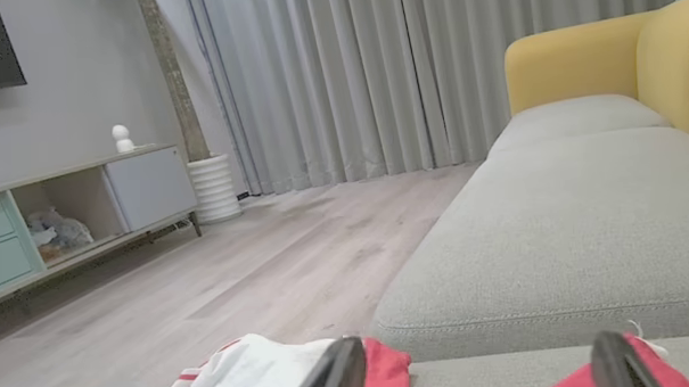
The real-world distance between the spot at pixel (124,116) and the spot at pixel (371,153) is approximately 1.42 metres.
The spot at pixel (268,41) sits 4.03 metres from the camera.
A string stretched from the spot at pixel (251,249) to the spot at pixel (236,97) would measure 1.78 metres.
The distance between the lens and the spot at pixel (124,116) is 3.43 metres.
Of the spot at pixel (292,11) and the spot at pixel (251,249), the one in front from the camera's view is the spot at pixel (251,249).
